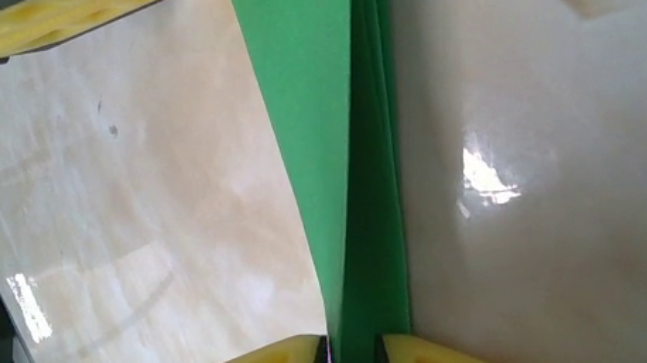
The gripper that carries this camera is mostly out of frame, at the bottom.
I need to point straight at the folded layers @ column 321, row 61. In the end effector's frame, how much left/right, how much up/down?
The gripper should go 5 mm to the left and 47 mm up.
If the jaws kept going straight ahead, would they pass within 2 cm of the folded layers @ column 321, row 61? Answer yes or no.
No
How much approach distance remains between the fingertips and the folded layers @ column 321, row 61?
Estimated 18 mm.
